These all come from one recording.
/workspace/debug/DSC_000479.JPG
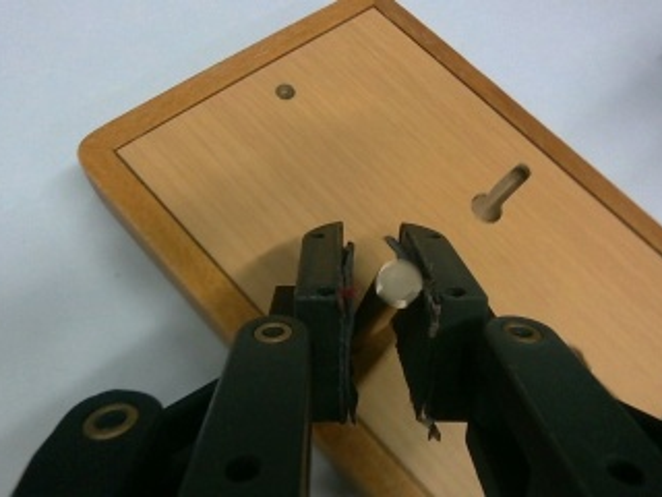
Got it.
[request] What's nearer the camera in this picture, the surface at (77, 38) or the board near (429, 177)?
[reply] The board near (429, 177), it seems.
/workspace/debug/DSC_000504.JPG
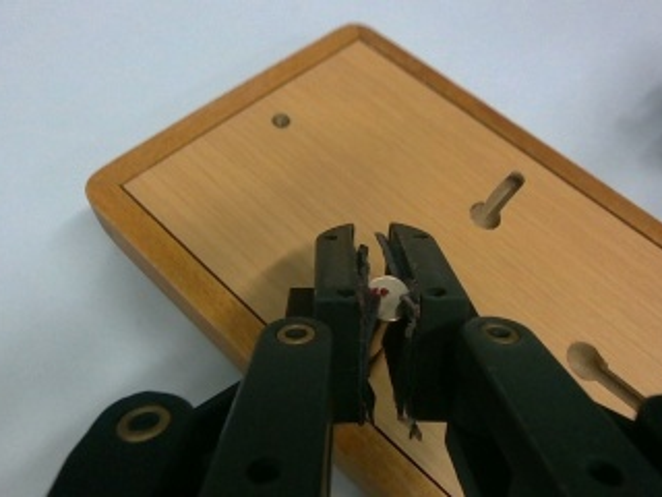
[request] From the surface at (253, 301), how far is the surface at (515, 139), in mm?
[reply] They're about 110 mm apart.
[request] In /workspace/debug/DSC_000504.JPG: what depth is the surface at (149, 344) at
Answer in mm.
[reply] Around 131 mm.
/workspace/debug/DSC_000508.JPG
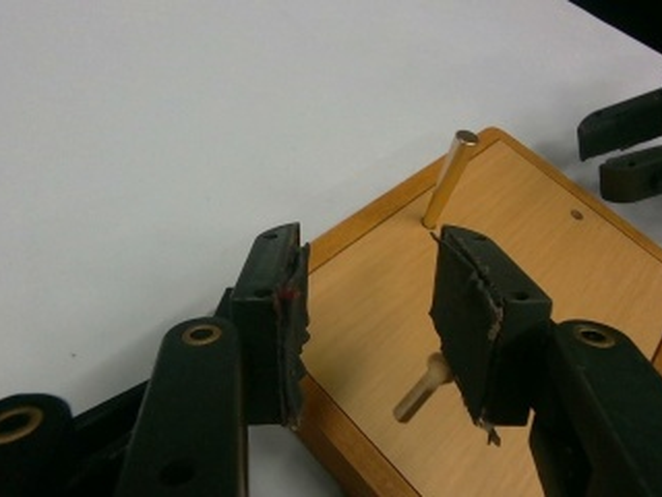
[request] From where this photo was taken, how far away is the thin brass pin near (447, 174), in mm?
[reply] 154 mm, roughly.
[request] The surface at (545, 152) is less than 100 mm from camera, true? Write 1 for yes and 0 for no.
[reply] 0
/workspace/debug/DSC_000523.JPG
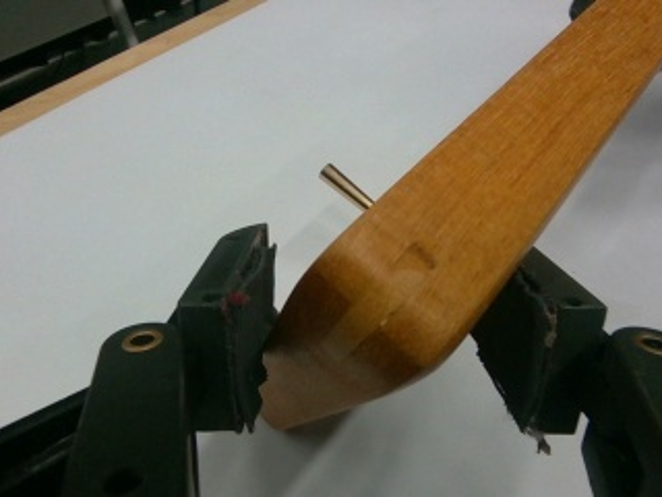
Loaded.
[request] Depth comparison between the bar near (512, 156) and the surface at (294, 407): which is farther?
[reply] The surface at (294, 407) is more distant.
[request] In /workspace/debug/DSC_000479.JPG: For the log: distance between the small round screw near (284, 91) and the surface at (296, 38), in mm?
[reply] Roughly 22 mm.
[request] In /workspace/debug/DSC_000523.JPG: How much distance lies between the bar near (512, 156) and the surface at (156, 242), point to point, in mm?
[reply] 188 mm or so.
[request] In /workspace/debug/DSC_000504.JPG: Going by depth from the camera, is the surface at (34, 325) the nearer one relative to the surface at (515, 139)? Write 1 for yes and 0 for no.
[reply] 1
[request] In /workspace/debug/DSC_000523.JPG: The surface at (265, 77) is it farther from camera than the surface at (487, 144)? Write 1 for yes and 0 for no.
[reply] 1
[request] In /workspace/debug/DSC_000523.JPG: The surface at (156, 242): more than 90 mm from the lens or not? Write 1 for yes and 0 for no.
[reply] 1
